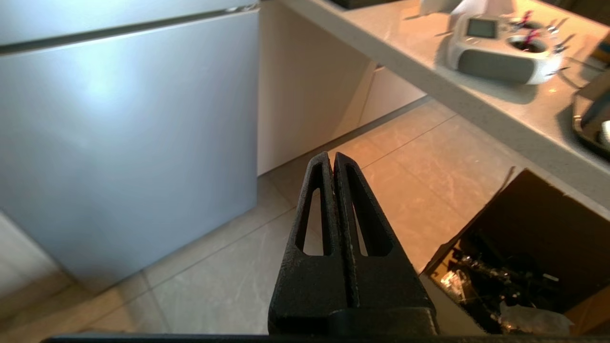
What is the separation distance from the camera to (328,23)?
611 mm

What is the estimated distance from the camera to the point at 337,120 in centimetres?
137.5

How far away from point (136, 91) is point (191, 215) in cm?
49.1

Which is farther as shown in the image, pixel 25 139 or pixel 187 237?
pixel 187 237

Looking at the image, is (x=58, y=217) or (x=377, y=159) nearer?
(x=58, y=217)

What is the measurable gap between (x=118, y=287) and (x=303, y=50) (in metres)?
0.980

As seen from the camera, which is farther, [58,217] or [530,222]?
[530,222]

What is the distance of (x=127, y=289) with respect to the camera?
1015mm

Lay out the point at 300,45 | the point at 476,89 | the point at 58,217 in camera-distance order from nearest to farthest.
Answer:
1. the point at 476,89
2. the point at 58,217
3. the point at 300,45

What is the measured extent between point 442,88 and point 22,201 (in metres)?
0.840

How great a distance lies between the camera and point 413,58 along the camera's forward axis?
0.505 metres

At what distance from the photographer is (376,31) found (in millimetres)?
559

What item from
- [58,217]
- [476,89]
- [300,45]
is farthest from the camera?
[300,45]

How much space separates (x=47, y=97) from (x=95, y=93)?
7.4 centimetres

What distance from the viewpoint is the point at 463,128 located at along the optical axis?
5.898 feet

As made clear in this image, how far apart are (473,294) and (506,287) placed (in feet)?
0.354

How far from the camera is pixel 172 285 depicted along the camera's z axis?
1039mm

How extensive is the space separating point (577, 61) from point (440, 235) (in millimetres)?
852

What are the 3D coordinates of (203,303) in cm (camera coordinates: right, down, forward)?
(-33.8, 43.4, 101.3)

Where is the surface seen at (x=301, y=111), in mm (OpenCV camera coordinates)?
(-17, -227, 1160)

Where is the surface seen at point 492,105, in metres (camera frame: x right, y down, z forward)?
(0.269, -0.096, 0.443)

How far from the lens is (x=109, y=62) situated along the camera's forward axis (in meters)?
0.577

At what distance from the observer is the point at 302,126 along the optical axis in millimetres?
1234
